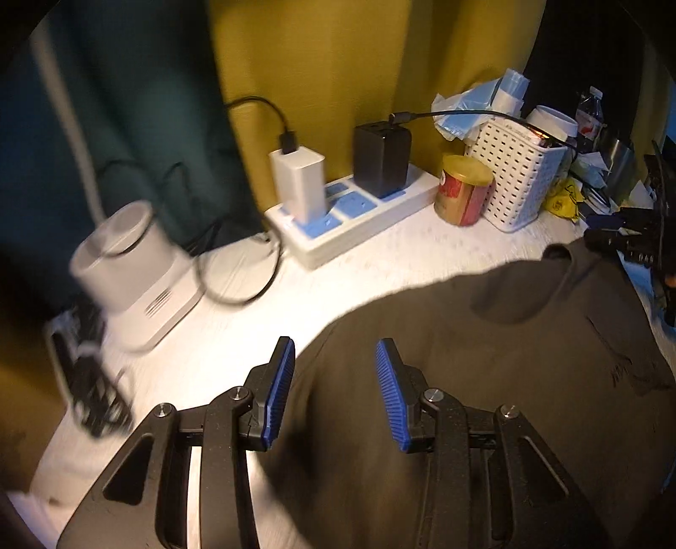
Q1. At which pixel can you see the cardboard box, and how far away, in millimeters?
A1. This photo doesn't show any cardboard box.

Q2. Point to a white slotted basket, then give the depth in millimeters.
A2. 515,169, 202 mm

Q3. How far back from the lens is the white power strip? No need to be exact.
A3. 224 mm

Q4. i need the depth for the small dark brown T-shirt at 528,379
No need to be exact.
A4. 150 mm

